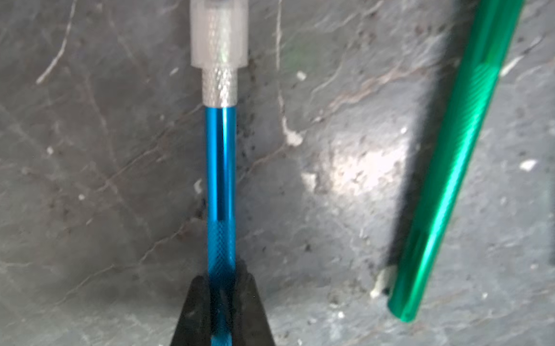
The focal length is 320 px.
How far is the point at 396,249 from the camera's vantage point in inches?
4.02

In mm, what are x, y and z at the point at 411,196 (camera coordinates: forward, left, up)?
(95, -35, -5)

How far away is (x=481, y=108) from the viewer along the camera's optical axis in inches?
3.10

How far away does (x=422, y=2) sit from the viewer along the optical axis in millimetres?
75

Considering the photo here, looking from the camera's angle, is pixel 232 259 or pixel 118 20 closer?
pixel 118 20

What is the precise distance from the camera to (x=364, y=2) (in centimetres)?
7.3

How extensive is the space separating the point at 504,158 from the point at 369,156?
0.03 m

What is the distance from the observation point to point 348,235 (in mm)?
99

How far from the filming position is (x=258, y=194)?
9.0cm

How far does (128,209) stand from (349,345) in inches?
3.14

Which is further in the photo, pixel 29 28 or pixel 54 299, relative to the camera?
pixel 54 299

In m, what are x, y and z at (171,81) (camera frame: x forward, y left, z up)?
(0.074, 0.026, 0.021)

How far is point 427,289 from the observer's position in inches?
4.30

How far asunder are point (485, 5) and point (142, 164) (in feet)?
0.28

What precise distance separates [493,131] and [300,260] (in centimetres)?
5.9

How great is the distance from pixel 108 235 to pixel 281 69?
66 mm

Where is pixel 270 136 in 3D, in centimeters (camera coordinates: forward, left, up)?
(8.4, 0.2, 0.9)

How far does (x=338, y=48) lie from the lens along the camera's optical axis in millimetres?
76

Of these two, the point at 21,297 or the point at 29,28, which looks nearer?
the point at 29,28

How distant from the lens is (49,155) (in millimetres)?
78

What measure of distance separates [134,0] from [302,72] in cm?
4.3
